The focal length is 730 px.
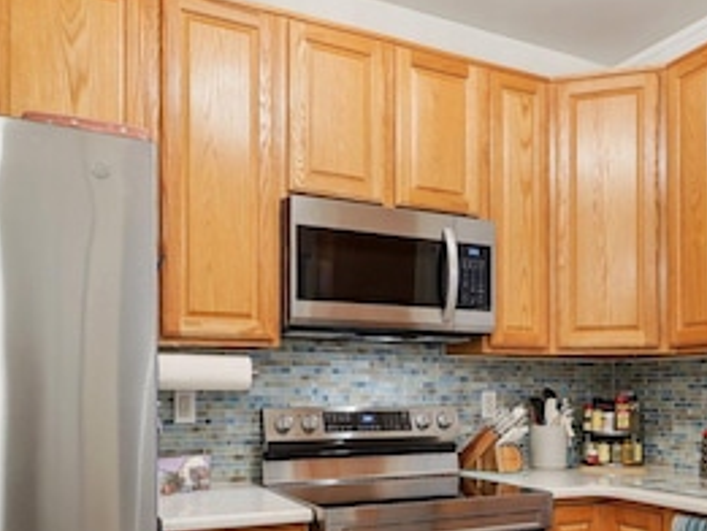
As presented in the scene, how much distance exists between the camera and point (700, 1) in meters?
2.83

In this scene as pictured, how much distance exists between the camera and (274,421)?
2.50 m

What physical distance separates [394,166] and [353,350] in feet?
2.26

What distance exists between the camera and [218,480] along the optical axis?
96.4 inches

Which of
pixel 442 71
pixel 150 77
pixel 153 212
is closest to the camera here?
pixel 153 212

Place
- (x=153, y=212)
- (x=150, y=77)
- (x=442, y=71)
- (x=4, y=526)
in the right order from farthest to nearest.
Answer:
(x=442, y=71), (x=150, y=77), (x=153, y=212), (x=4, y=526)

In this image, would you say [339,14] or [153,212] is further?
[339,14]

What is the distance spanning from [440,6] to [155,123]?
1.32m

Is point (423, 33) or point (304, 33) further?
point (423, 33)

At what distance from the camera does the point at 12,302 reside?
59.9 inches

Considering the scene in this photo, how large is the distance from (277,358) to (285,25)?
1095mm

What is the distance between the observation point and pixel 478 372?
2.93 meters

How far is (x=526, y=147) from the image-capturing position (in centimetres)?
281

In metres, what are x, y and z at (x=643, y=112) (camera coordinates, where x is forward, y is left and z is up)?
(2.76, -1.10, 0.56)

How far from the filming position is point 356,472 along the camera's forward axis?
8.42 ft

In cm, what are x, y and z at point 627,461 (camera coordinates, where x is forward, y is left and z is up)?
(290, -116, -83)

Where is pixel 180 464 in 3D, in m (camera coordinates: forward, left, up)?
(2.33, 0.55, -0.65)

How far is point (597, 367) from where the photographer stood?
124 inches

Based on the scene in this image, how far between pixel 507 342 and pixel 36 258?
5.46 feet

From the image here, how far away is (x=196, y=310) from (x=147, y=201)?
61 cm

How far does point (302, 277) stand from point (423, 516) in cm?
83

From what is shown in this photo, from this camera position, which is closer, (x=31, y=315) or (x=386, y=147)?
(x=31, y=315)

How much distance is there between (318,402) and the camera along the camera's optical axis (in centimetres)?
264
